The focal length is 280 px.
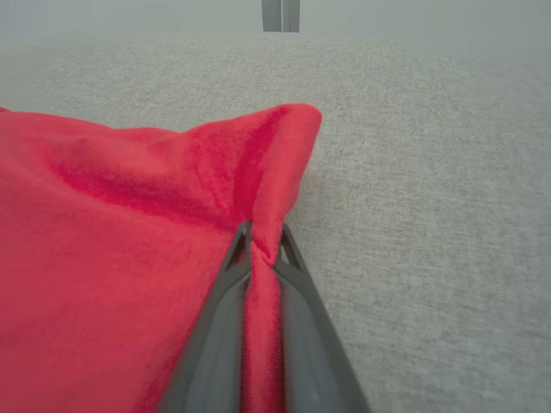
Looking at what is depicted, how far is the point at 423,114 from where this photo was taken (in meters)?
0.18

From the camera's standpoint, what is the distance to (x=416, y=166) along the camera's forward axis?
0.15m

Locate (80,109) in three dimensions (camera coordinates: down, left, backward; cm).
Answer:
(-7.1, 14.3, -19.5)

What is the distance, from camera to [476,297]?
11.0 centimetres

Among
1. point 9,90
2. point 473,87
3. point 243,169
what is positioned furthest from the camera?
point 9,90

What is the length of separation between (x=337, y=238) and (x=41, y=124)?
5.95 inches

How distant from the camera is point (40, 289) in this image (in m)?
0.09

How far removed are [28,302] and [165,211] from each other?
5.4 cm

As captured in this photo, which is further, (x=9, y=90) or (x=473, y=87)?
(x=9, y=90)

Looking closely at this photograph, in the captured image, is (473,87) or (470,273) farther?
(473,87)

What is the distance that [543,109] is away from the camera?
0.598 feet

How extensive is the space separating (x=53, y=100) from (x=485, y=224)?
29.3 cm

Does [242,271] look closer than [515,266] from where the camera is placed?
Yes

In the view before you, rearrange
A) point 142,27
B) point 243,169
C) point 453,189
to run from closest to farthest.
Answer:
point 243,169 → point 453,189 → point 142,27

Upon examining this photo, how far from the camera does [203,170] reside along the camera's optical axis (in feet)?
0.36

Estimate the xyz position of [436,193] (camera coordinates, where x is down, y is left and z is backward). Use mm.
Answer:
(-6, -75, -139)

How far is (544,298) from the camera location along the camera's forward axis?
10.9 centimetres

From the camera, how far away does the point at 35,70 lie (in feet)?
0.82

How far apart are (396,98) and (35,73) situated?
31.9 cm

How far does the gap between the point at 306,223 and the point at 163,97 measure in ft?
0.48

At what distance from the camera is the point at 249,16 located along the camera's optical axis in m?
0.58

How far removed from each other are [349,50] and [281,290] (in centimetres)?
24.3

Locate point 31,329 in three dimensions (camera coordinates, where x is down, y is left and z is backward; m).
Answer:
(0.039, 0.077, -0.082)
